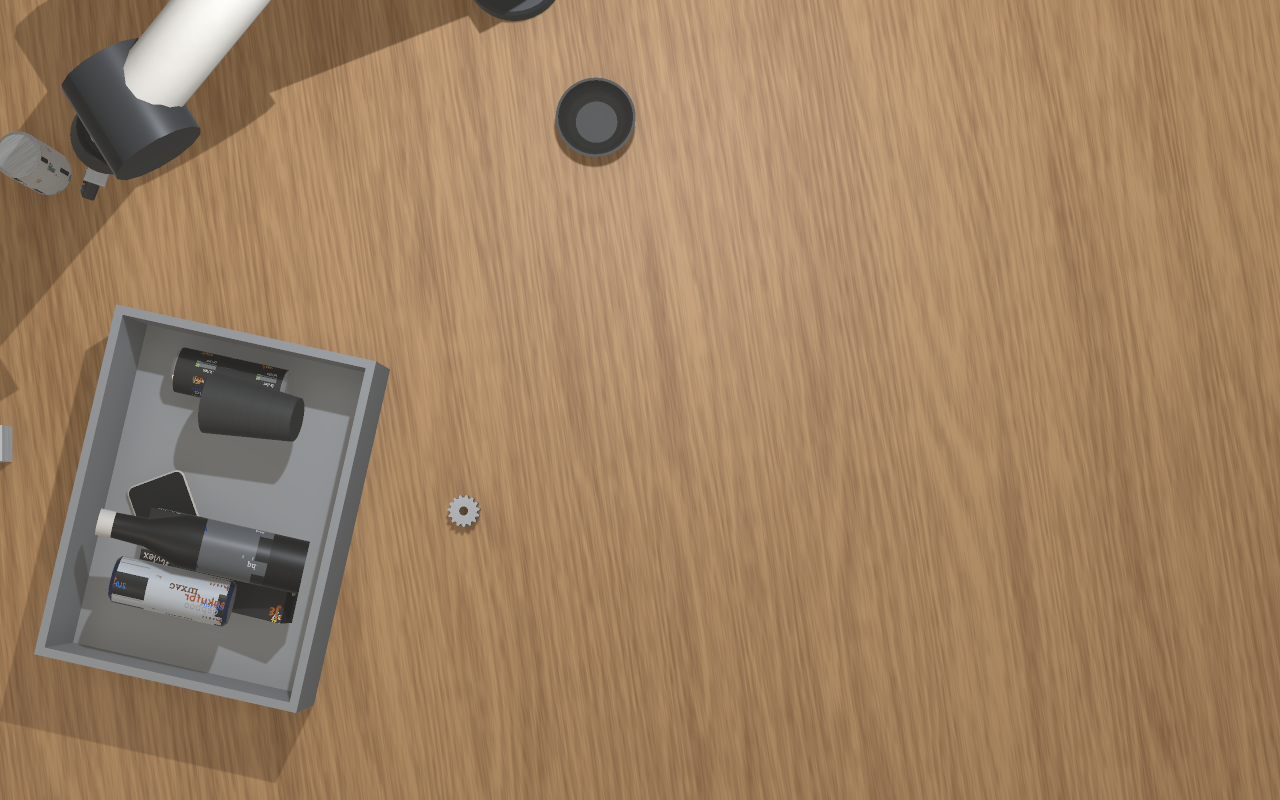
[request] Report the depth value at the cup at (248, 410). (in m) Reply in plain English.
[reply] The camera is separated from the cup at (248, 410) by 2.51 m.
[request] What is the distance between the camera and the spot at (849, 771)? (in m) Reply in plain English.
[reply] The z-distance from the camera to the spot at (849, 771) is 2.59 m.
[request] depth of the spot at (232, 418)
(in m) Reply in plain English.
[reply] In this image, the depth of the spot at (232, 418) is roughly 2.51 m.
